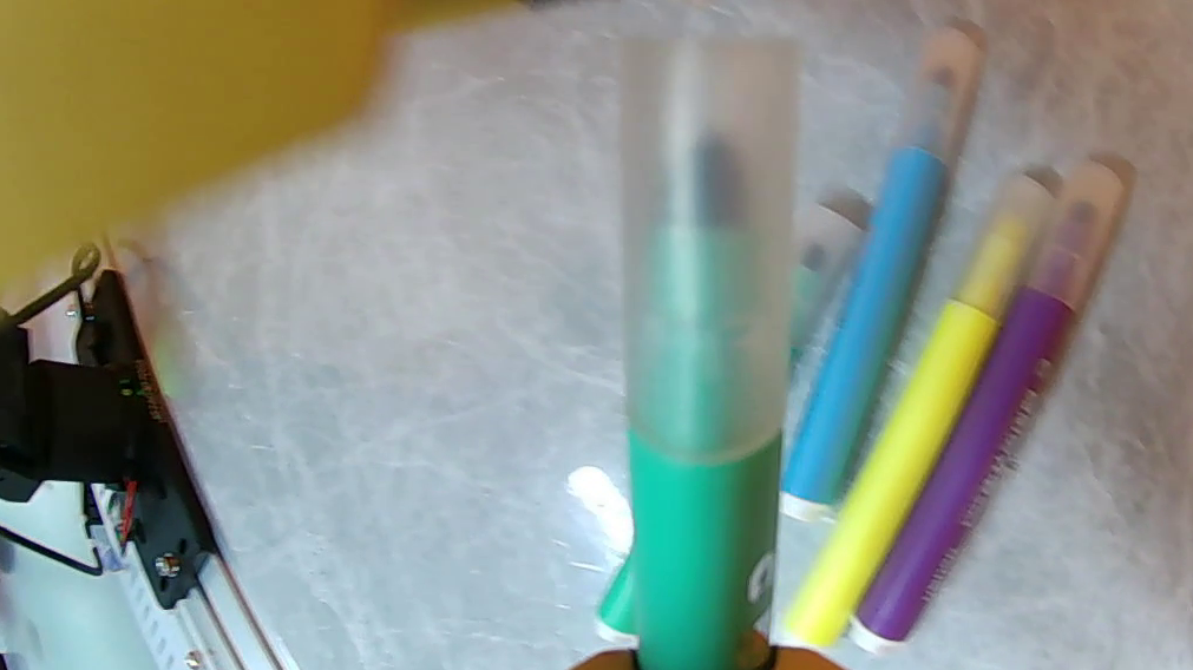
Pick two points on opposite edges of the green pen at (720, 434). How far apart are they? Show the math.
Real size ≈ 1.4 cm
Edges: (629, 434), (780, 434)
Size in pixels = 780 - 629 = 151 px
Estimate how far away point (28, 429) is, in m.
0.256
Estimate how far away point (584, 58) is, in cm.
26.0
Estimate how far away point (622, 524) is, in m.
0.222
